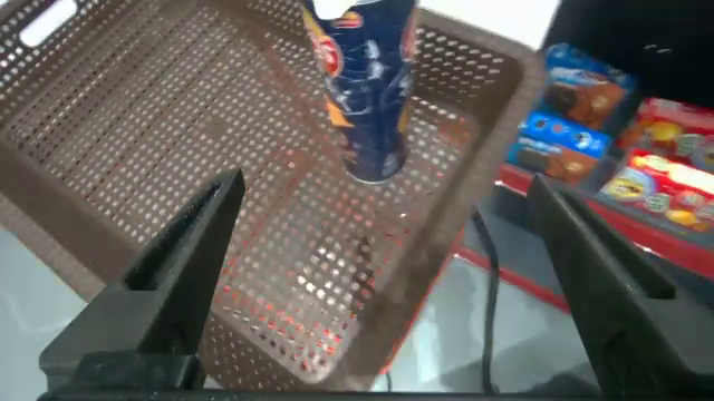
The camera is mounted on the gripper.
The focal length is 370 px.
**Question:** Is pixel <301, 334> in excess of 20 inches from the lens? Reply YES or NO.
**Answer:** NO

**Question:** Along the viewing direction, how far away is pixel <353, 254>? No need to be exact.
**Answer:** 13 inches

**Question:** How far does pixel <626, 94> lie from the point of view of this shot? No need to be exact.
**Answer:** 24 inches

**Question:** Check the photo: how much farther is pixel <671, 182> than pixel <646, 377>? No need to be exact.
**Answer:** 18 inches

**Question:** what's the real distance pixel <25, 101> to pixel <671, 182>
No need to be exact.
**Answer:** 33 inches

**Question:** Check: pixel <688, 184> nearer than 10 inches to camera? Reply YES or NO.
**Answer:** NO

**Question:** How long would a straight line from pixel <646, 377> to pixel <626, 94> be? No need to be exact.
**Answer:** 28 inches

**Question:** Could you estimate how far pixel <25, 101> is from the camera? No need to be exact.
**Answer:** 17 inches

